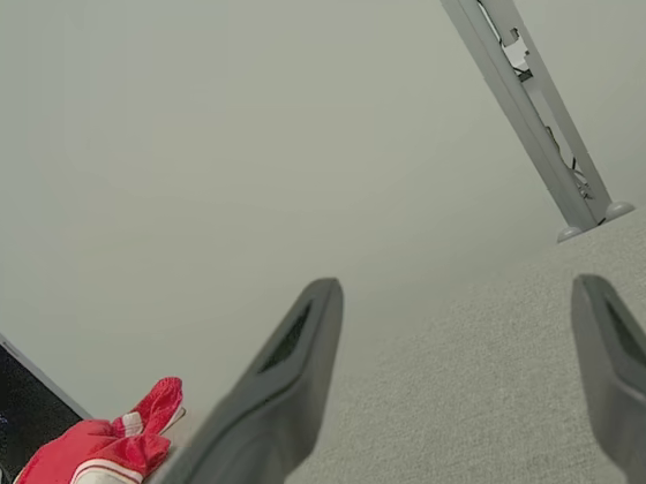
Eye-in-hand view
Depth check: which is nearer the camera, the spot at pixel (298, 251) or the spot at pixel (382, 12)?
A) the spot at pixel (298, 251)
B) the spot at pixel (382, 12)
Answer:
B)
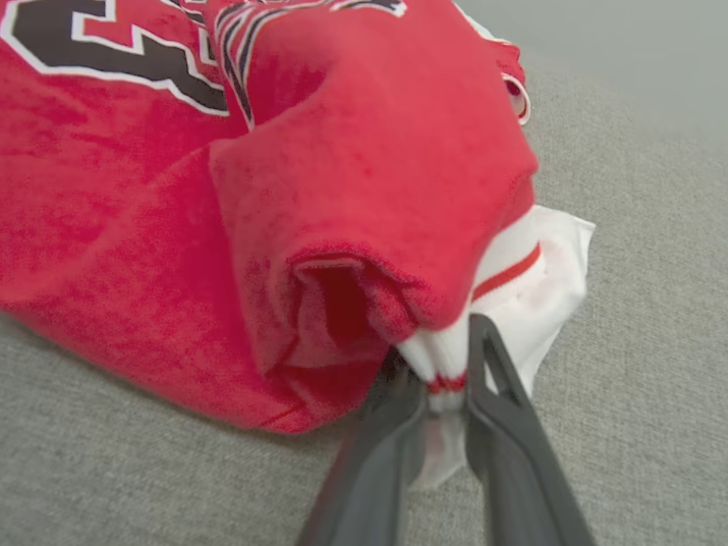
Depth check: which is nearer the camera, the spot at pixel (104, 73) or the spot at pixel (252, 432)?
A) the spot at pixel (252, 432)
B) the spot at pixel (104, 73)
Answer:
A)
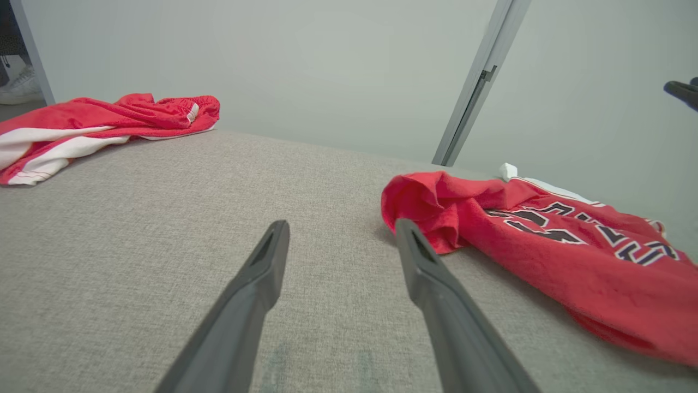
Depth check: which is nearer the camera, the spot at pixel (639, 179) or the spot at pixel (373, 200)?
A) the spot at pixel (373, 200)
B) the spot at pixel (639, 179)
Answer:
A)
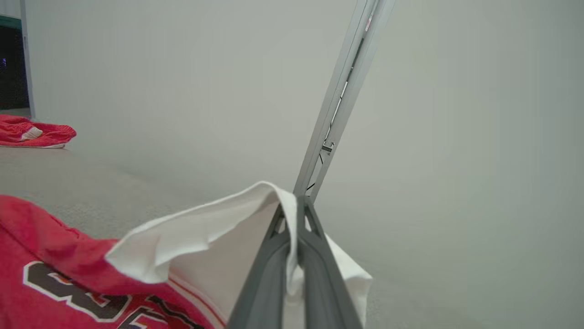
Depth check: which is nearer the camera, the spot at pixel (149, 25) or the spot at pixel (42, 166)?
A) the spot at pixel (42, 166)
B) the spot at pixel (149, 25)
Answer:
A)
